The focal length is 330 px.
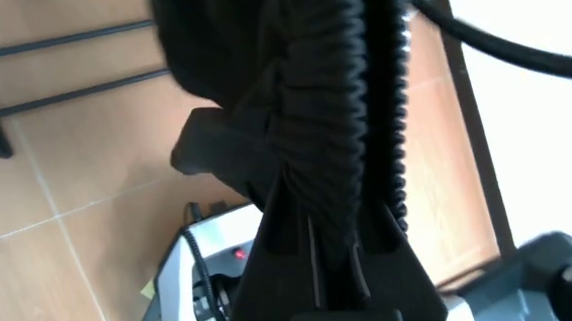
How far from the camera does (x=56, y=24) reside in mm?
1036

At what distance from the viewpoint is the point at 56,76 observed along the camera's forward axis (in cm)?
103.3

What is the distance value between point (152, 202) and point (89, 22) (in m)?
0.605

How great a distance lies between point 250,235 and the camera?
955 millimetres

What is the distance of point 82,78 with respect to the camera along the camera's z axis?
105.6cm

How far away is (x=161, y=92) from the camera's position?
1.130 meters

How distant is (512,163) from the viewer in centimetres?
144.3

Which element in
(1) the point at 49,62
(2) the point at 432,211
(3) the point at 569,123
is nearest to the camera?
(1) the point at 49,62

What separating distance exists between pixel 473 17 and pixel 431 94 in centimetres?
34.5

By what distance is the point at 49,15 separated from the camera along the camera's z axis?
1.031 meters

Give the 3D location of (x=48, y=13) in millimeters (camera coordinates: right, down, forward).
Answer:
(-725, -448, 1031)

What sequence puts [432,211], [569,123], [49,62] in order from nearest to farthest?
[49,62] → [569,123] → [432,211]

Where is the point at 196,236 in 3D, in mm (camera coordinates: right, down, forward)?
(-244, 208, 905)

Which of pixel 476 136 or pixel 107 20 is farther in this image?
pixel 476 136

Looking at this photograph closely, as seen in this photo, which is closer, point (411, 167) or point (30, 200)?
point (30, 200)

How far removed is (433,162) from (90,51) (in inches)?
55.30

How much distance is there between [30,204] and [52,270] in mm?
210

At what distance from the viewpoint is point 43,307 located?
999 millimetres

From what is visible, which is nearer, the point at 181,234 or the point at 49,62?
the point at 181,234

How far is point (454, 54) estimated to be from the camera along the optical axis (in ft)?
4.972

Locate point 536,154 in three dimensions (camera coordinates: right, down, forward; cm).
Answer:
(103.4, -2.3, 133.6)

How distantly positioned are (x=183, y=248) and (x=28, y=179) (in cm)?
54.7

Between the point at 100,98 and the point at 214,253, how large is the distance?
0.623 meters
